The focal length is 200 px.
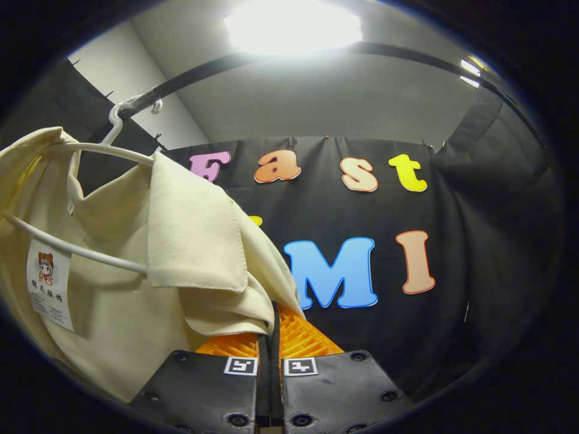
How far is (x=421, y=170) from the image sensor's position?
2.813 feet

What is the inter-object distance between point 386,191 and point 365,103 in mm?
1839

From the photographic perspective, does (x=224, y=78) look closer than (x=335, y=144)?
No

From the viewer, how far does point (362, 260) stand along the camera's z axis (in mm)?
662

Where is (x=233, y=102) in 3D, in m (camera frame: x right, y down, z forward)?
(-0.644, -1.626, 1.934)

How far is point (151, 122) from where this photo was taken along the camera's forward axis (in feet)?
4.83

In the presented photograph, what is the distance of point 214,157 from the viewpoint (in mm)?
992

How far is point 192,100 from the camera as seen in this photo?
1.82 metres

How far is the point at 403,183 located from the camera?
2.691 feet

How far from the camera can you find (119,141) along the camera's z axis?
740 millimetres

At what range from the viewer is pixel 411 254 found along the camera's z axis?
650mm

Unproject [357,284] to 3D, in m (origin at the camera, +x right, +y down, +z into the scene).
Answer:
(0.248, 0.267, 0.621)

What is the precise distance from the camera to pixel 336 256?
68.1cm

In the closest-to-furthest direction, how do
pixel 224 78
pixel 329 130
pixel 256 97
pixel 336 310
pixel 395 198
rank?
1. pixel 336 310
2. pixel 395 198
3. pixel 224 78
4. pixel 256 97
5. pixel 329 130

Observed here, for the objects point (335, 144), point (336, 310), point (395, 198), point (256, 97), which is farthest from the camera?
point (256, 97)

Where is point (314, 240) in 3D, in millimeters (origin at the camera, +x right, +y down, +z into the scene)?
(95, 99, 720)

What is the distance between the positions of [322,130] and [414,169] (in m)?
1.87

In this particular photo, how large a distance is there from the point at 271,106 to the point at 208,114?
851mm

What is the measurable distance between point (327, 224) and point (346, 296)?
317 mm

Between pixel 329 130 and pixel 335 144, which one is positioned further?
pixel 329 130

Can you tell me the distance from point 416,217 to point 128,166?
61.81 inches

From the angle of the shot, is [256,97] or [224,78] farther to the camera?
[256,97]

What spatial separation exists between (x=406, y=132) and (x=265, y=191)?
2562mm
